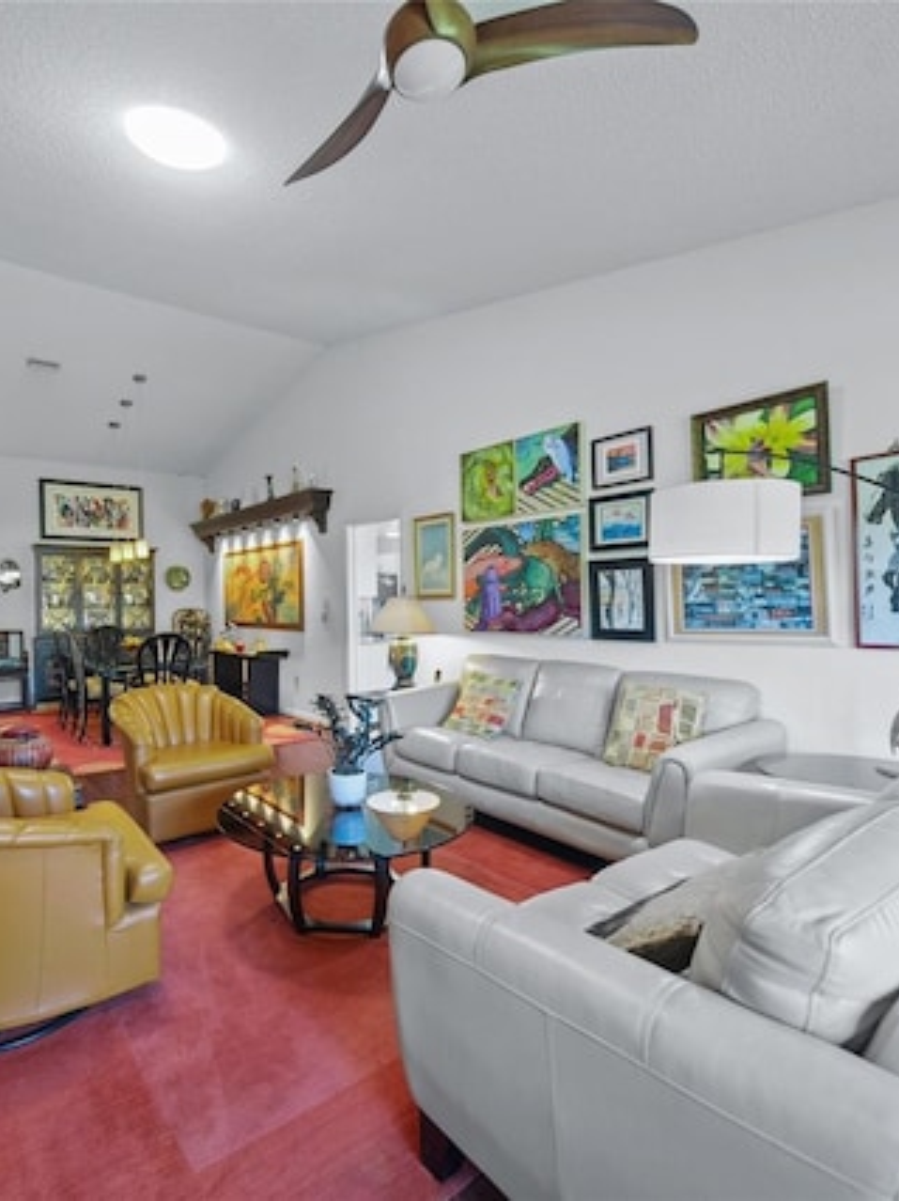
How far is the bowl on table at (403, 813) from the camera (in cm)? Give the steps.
Opposite edges: (366, 804), (441, 804)
True size ≈ 28.7 cm
Size in the image = 441 - 366 = 75 px
Focal length ≈ 630 px
Distance from the camera = focal length * true size / size in the image = 630 * 28.7 / 75 = 241.1 cm
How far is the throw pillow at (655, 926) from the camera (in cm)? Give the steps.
Opposite edges: (718, 868), (672, 973)
True size ≈ 24.6 cm
Size in the image = sqrt((718 - 672)^2 + (973 - 868)^2) = 115 px
Distance from the camera = focal length * true size / size in the image = 630 * 24.6 / 115 = 134.8 cm
